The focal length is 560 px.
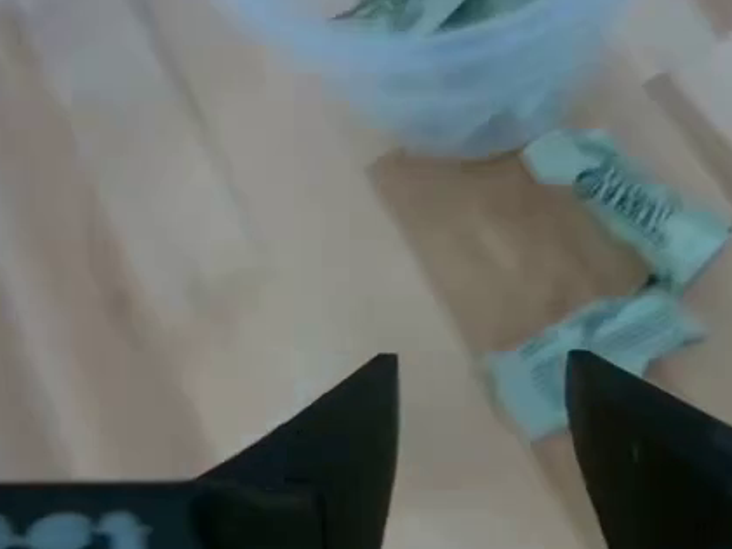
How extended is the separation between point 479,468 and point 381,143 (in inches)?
4.51

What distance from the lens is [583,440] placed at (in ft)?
0.298

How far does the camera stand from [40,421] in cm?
21.7

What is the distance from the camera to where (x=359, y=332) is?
0.190 metres

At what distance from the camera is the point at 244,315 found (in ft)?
0.663

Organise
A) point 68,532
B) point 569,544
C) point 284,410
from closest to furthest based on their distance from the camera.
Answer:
point 68,532
point 569,544
point 284,410

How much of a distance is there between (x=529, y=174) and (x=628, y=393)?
0.385 ft

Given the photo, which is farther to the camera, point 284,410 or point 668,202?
point 284,410

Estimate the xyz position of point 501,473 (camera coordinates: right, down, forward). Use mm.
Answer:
(42, 62, 170)

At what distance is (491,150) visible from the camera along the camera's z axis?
0.185m

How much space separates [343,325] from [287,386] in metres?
0.028

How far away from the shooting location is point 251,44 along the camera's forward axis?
22.5cm

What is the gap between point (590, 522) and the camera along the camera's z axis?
0.161 m

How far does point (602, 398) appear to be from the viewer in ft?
0.268

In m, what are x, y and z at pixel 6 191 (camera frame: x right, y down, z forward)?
(-0.144, -0.033, 0.245)

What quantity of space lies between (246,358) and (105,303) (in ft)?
0.200

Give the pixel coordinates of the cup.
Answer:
[451,66]

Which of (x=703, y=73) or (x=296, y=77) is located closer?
(x=703, y=73)
